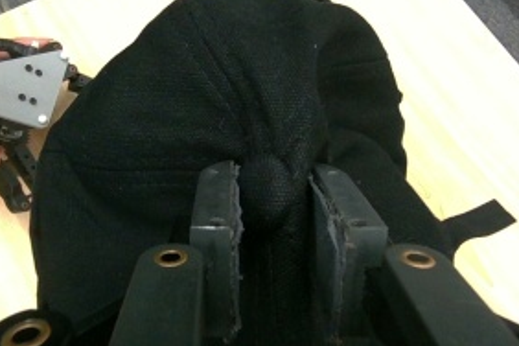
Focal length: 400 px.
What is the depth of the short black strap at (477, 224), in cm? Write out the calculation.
True span ≈ 2.8 cm
Endpoints: (471, 210), (483, 237)
Apparent span = √((483 − 471)² + (237 − 210)²) = 30 px
Distance from the camera = focal length × true span ÷ apparent span = 400 × 2.8 ÷ 30 = 37.3 cm
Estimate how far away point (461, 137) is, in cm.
41.2
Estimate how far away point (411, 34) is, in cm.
44.5
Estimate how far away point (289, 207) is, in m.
0.092
